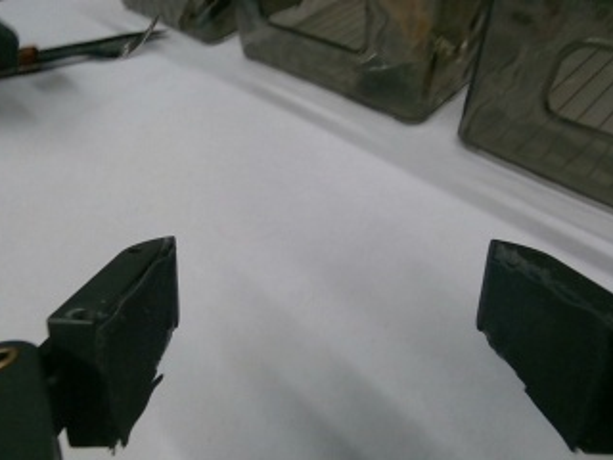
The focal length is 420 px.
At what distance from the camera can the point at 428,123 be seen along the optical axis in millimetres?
228

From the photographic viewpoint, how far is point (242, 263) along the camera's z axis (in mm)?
177

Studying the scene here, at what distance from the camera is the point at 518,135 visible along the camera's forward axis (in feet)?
0.609

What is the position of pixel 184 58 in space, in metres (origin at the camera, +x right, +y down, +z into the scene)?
(-0.092, -0.129, 0.309)

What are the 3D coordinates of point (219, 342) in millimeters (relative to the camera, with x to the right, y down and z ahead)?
(-33, 42, 154)

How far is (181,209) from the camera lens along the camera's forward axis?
0.661 feet

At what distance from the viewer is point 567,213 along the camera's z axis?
180 mm

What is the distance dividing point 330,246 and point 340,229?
0.034ft

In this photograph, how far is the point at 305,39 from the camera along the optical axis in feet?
0.795

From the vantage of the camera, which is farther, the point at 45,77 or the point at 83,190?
the point at 45,77

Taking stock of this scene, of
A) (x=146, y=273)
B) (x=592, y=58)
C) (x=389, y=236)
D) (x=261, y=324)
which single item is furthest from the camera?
(x=592, y=58)

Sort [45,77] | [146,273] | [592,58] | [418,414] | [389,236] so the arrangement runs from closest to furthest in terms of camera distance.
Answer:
[146,273]
[418,414]
[389,236]
[592,58]
[45,77]

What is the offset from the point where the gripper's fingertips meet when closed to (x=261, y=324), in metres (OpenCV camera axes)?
(-0.021, 0.029, 0.044)

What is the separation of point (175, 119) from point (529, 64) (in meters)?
0.190

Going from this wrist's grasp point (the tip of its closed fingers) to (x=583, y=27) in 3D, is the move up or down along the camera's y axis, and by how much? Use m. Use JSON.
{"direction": "up", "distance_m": 0.076}

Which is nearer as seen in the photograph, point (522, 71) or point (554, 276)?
point (554, 276)

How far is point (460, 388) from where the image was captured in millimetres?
137

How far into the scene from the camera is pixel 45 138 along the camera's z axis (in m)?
0.256

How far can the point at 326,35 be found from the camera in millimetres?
303

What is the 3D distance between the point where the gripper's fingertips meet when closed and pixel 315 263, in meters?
0.062

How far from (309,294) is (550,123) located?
11.9 centimetres

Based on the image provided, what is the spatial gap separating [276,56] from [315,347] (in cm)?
19.8

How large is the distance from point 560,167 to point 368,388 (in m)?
0.124

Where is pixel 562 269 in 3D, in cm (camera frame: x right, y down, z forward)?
(4.9, 0.7, 8.1)

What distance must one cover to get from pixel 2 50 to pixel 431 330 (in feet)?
1.002

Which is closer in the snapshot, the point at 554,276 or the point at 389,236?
the point at 554,276

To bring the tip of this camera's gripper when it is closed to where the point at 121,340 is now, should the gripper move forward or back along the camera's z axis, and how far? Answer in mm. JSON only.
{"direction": "back", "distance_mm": 47}
